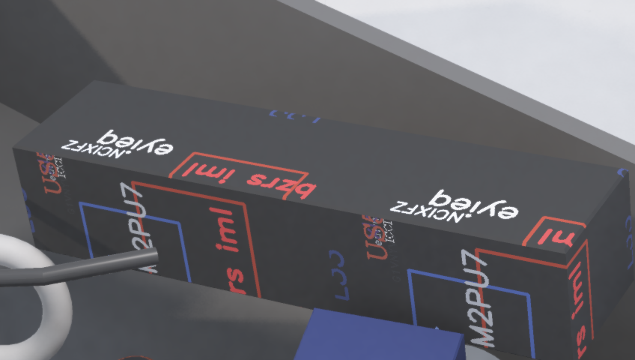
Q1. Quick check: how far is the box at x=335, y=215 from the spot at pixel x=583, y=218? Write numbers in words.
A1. seven centimetres

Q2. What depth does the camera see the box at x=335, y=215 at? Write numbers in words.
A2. fifty-seven centimetres

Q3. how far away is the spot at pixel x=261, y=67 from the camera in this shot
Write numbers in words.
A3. seventy-one centimetres

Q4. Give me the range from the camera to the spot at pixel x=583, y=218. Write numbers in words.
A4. fifty-five centimetres

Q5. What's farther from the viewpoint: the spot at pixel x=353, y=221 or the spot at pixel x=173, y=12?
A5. the spot at pixel x=173, y=12

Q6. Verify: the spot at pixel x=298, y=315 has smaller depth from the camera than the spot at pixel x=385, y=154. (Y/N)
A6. N

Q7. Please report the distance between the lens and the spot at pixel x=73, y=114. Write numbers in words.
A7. sixty-four centimetres

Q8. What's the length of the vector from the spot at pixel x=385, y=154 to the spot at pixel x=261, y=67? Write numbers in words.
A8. twelve centimetres

